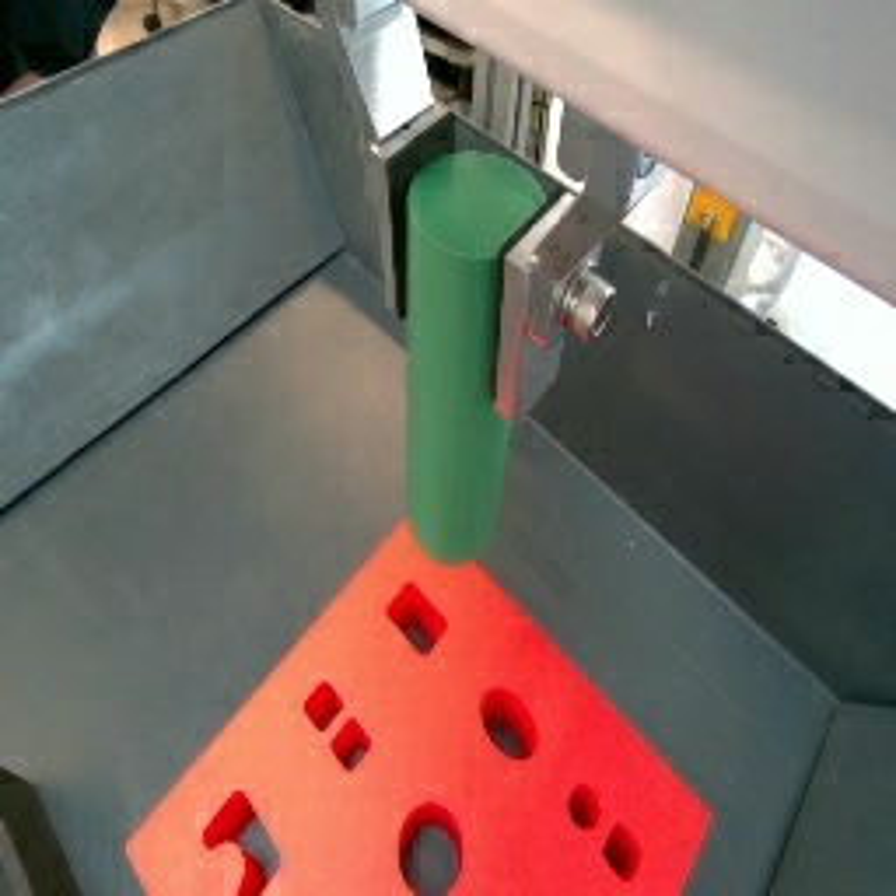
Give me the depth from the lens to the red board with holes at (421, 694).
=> 330 mm.
